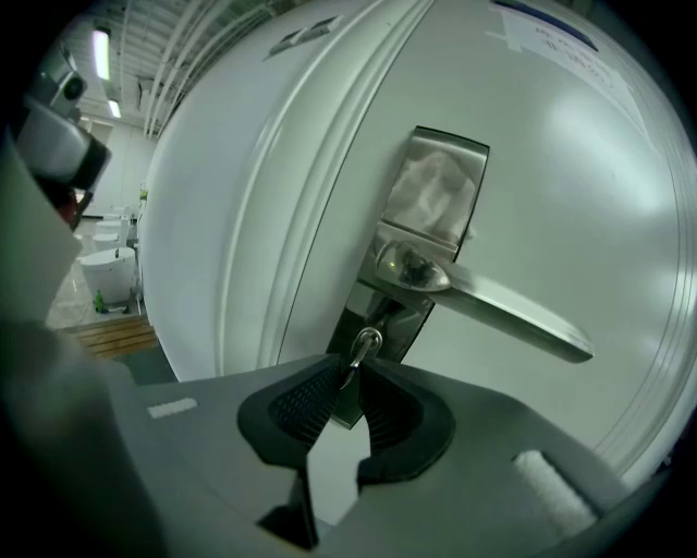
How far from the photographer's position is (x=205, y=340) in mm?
261

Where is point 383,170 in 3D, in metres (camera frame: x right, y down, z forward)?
(0.029, -0.092, 0.126)

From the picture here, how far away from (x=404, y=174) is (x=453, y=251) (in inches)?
2.73

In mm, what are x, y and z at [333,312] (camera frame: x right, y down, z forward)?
(-15, 33, 151)

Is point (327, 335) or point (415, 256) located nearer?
point (415, 256)

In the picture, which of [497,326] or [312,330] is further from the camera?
[312,330]

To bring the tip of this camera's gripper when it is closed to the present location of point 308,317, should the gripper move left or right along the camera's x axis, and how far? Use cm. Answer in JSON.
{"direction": "left", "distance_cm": 3.5}

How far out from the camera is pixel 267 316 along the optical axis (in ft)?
0.59

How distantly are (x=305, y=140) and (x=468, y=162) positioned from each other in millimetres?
157

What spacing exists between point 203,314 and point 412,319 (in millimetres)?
364

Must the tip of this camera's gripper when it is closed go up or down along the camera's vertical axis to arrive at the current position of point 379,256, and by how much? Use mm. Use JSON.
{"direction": "up", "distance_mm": 69}

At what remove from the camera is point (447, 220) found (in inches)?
4.10

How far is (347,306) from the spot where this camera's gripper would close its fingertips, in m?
0.04

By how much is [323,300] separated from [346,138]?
0.530 ft

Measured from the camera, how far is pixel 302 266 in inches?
6.33

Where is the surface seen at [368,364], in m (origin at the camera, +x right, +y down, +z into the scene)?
(0.011, 0.052, 0.091)

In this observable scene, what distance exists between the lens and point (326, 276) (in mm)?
152

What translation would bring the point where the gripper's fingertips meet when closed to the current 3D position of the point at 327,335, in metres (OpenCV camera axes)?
(-0.015, 0.004, 0.048)

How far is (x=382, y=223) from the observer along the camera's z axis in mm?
122

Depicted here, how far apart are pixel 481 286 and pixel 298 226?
16.8 cm

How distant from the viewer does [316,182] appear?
14.6cm

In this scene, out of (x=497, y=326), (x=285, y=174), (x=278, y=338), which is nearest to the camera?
(x=497, y=326)

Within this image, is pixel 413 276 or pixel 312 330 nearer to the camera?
pixel 413 276

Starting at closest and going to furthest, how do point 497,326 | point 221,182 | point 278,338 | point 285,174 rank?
point 497,326, point 285,174, point 278,338, point 221,182

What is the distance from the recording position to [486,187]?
0.316 ft

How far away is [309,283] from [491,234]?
162 mm

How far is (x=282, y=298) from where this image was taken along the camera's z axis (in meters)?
0.17
